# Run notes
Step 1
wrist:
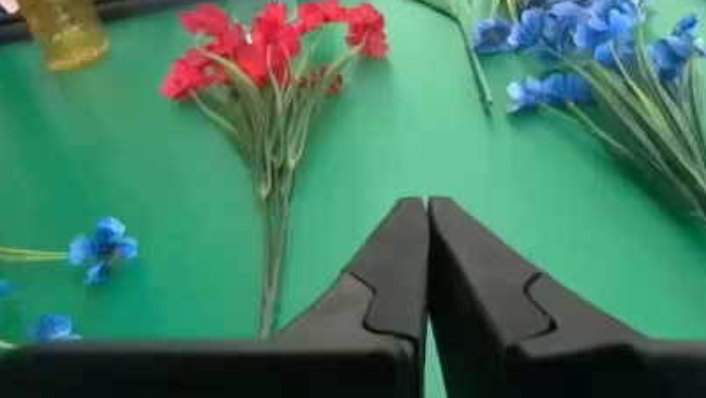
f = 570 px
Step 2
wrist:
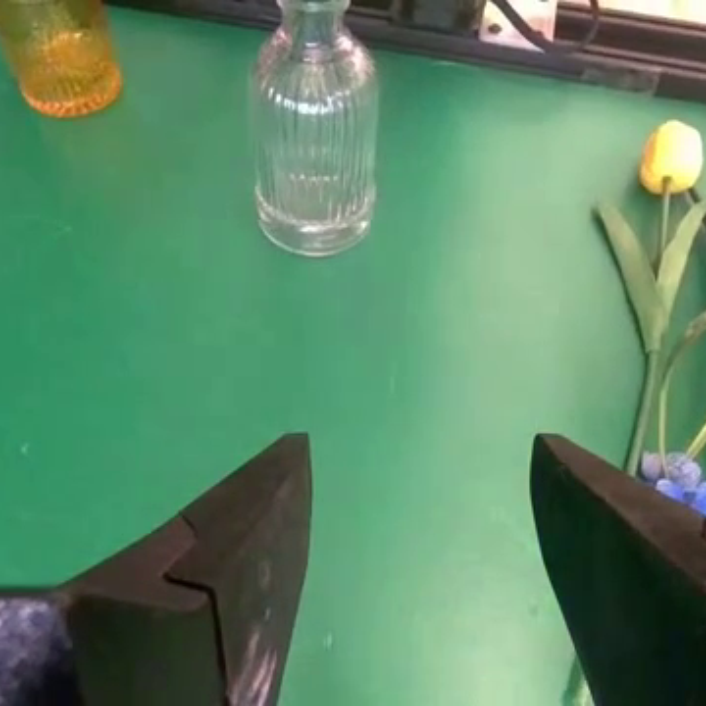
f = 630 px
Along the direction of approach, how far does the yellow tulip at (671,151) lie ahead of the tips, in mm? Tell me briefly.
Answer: Looks like 291mm.
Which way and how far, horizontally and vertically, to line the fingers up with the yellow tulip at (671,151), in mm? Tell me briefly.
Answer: Move 170mm right and 39mm up to align with the yellow tulip at (671,151).
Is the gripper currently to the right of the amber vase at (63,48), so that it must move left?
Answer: yes
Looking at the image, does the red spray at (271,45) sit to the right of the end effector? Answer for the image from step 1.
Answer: no
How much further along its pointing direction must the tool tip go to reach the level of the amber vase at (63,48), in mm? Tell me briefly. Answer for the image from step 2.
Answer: Approx. 315mm.
